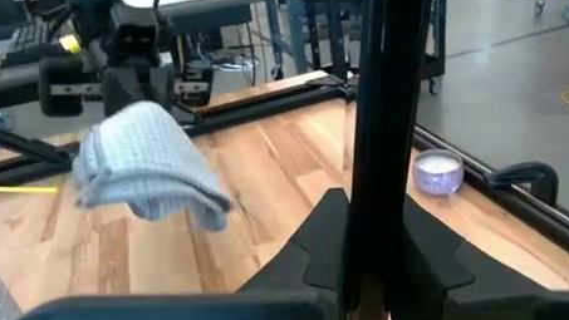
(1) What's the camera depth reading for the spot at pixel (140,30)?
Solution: about 46.0 cm
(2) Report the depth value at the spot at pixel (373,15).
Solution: about 6.5 cm
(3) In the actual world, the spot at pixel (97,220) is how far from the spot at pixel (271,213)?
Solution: about 23.3 cm
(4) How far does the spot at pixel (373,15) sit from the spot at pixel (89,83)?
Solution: about 45.5 cm
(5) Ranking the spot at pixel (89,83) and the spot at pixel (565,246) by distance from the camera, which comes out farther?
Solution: the spot at pixel (89,83)
